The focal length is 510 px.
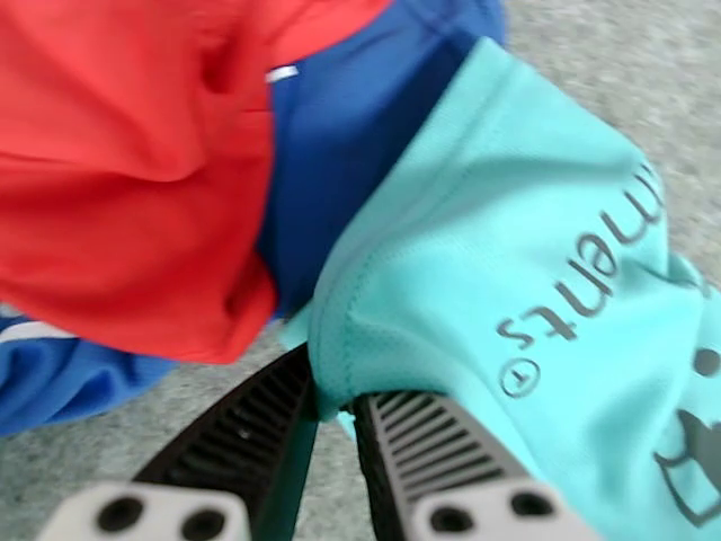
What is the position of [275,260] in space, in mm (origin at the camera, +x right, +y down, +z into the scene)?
(-27, -3, 160)

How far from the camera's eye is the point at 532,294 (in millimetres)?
138

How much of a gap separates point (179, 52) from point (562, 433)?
0.451 feet

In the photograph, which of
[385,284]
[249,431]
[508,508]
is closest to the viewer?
[508,508]

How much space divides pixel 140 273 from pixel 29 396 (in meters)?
0.046

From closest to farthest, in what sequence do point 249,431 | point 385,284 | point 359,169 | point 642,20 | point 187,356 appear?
point 249,431 < point 385,284 < point 187,356 < point 359,169 < point 642,20

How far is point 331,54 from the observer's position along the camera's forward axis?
16.9cm

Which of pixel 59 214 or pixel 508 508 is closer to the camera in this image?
pixel 508 508

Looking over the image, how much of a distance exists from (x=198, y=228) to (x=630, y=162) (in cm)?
13.1

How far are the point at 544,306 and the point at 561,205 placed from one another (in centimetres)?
2.9

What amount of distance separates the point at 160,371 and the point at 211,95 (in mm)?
83

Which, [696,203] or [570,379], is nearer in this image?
[570,379]

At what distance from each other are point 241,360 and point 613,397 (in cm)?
11.2

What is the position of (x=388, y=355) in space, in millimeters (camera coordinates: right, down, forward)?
(6, 19, 112)

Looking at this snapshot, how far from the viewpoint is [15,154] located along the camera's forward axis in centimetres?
11.4

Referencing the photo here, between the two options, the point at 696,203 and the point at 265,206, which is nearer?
the point at 265,206

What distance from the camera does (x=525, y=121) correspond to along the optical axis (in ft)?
0.496

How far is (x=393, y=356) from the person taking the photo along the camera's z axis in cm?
11.2

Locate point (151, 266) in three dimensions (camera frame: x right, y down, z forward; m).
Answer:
(-0.056, -0.001, 0.136)

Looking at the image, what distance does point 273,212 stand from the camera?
16.1 centimetres

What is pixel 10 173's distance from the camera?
0.116 meters

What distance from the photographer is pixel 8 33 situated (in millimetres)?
112

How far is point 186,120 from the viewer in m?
0.117
